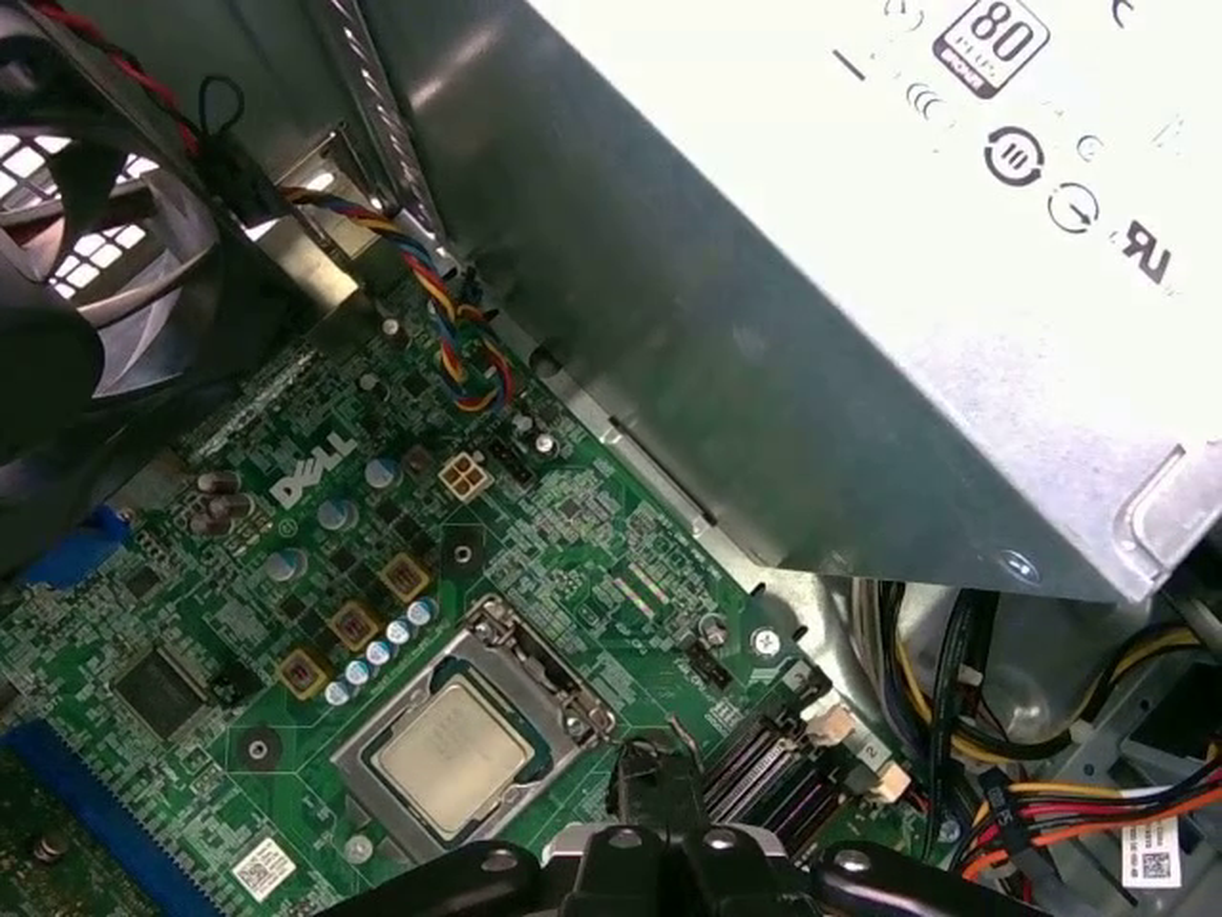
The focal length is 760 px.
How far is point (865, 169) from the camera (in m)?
0.078
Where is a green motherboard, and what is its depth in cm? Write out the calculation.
Pixel: (188, 669)
Edge pixels: (180, 864), (605, 450)
Apparent size = sqrt((605 - 180)^2 + (864 - 450)^2) = 593 px
Physical size: about 16.0 cm
Depth = focal length * physical size / apparent size = 760 * 16.0 / 593 = 20.5 cm
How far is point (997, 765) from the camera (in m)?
0.204
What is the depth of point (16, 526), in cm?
14.9
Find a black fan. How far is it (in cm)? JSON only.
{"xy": [155, 358], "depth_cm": 15.5}
